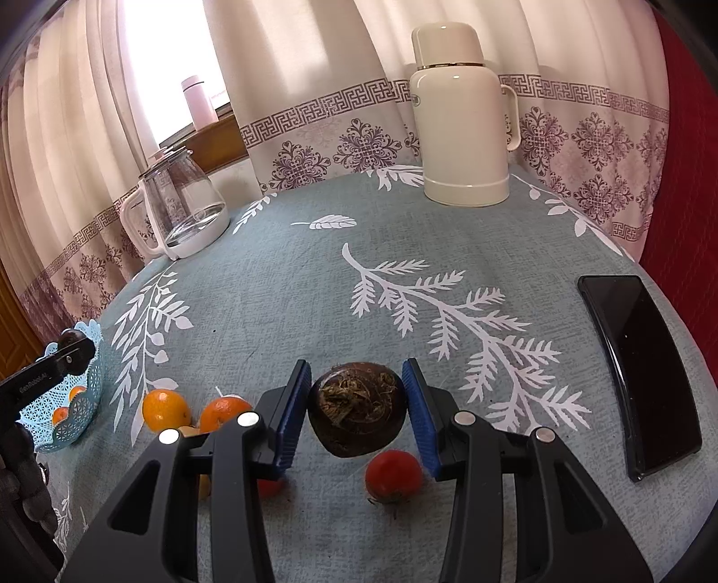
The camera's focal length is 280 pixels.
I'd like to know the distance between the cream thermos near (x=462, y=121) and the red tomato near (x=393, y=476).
That's roughly 13.3 in.
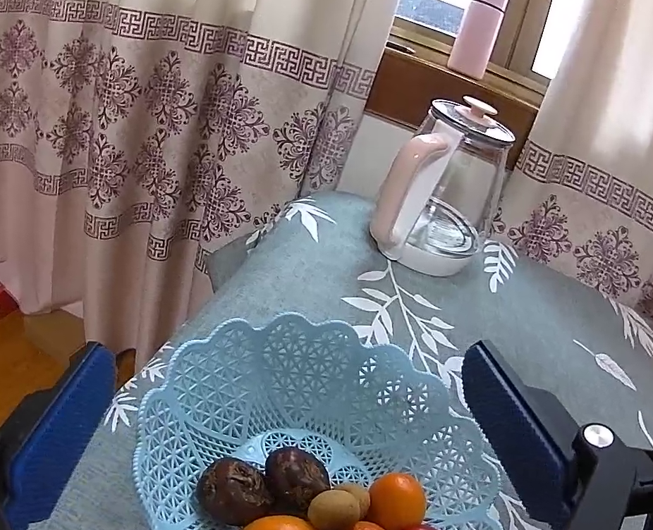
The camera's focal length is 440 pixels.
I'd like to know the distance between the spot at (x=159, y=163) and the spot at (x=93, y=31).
That's roughly 13.6 in.
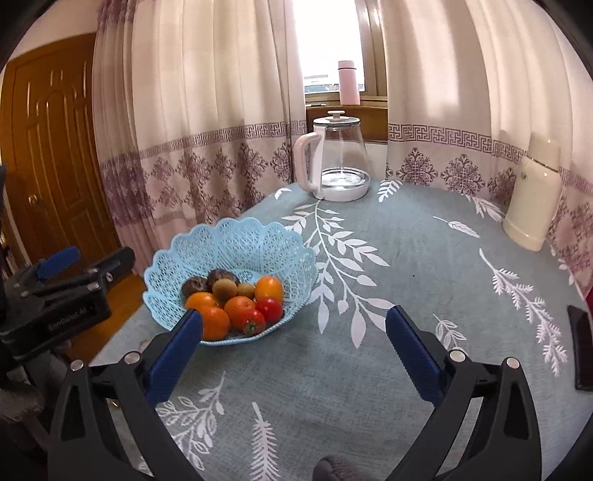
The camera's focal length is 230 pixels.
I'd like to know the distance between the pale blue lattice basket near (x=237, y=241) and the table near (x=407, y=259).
That's roughly 10.7 in.
